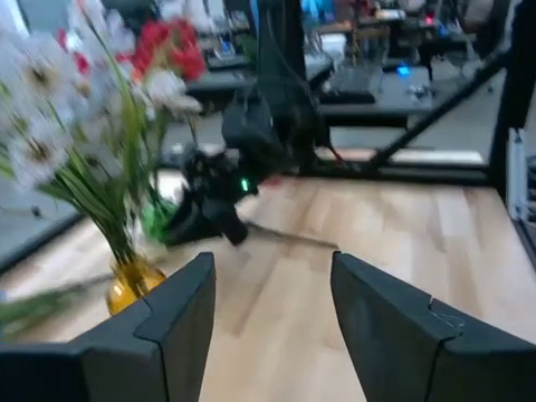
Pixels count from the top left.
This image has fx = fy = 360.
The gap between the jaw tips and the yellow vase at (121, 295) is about 0.268m.
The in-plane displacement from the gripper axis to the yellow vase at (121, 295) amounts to 0.124m to the left and 0.139m down.
